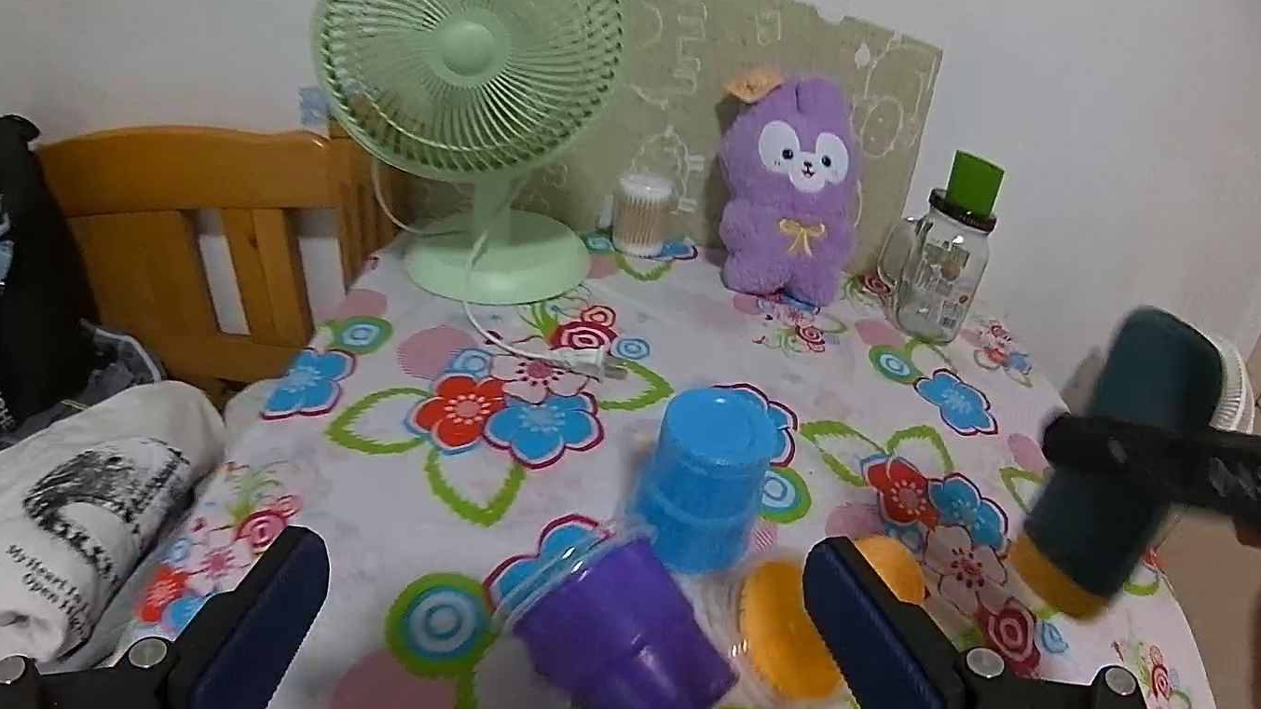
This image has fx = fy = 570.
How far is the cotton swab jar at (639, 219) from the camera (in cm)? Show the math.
Actual span ≈ 8.6 cm
Endpoints: (631, 256), (650, 172)
Span in the image = √((650 - 631)² + (256 - 172)²) = 86 px
Distance = focal length × actual span / span in the image = 570 × 8.6 / 86 = 57.0 cm
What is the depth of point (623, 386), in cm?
39.4
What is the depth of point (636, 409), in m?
0.374
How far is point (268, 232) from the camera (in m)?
0.590
